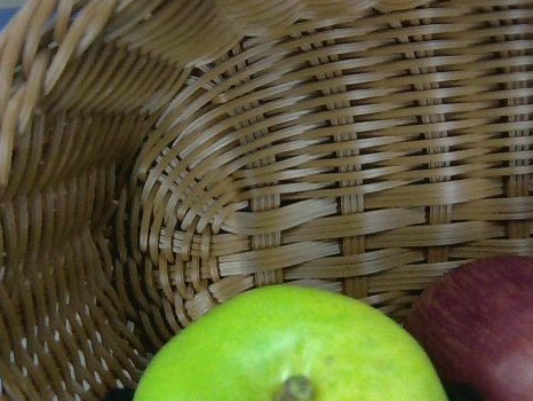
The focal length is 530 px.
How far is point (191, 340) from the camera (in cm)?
13.5
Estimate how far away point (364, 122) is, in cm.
19.4
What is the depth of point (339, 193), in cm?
19.9
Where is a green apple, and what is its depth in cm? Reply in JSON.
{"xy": [294, 385], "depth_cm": 12.4}
